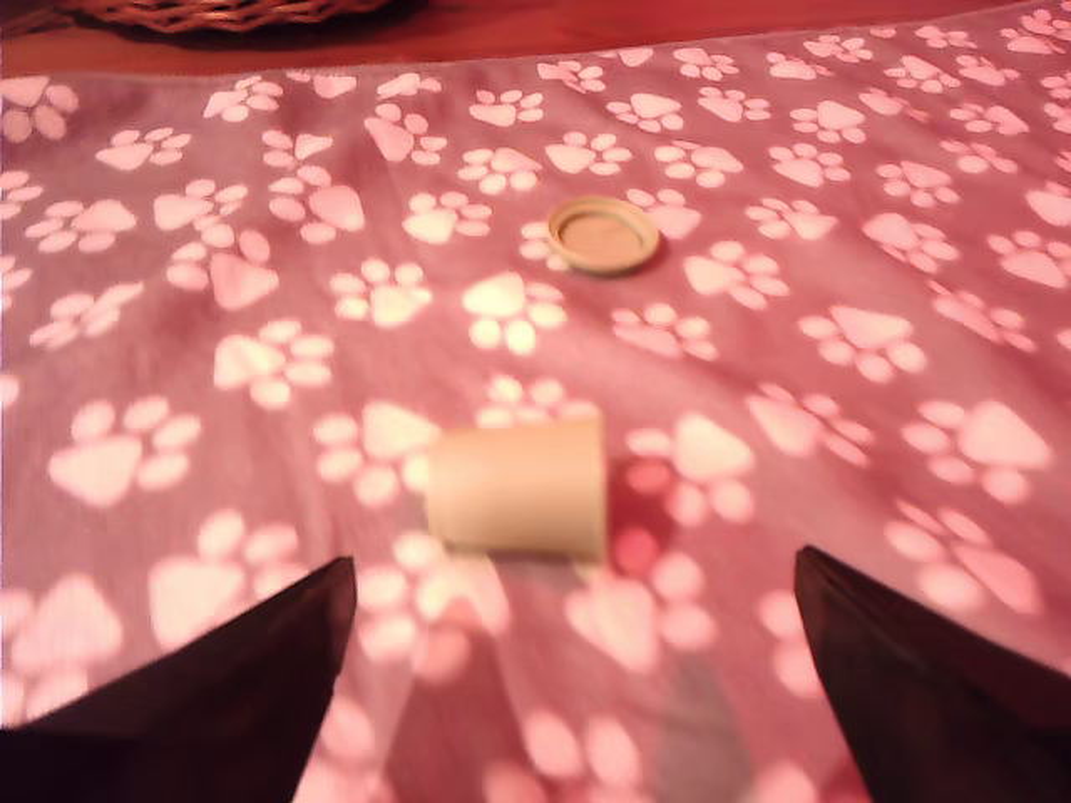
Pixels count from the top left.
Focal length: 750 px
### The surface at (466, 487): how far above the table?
Its height is 0.8 inches.

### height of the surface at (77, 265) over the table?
Its height is 0.0 inches.

